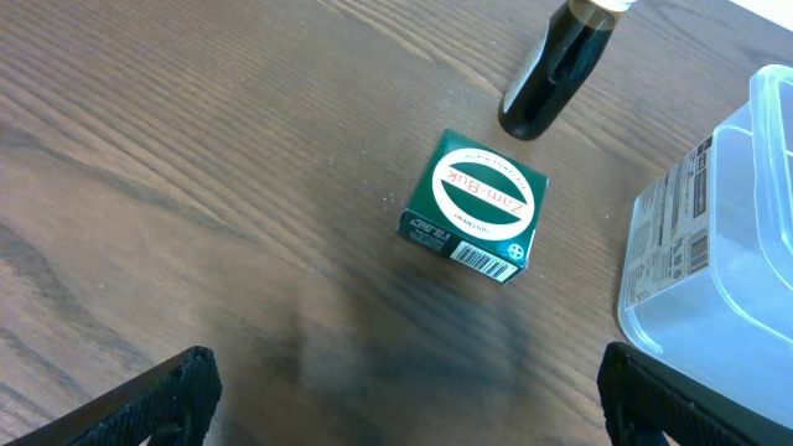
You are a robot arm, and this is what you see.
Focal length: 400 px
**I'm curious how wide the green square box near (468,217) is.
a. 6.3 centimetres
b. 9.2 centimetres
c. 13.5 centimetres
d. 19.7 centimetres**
a

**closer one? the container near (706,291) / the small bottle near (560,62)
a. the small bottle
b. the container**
b

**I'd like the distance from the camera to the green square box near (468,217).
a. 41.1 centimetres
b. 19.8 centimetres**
b

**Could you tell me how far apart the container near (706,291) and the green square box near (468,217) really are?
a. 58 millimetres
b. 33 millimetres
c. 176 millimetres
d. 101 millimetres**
d

